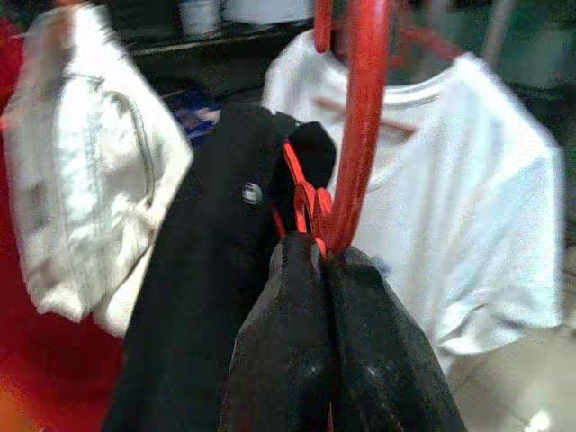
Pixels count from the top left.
> Where in the image do you see a white T-shirt, and how far from the camera (in m)? Not visible? Then just say "None".
x=469, y=207, 0.326 meters
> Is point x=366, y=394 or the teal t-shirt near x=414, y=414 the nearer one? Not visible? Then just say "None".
None
> is point x=104, y=112 behind point x=488, y=123 depth-wise
Return a boolean.
true
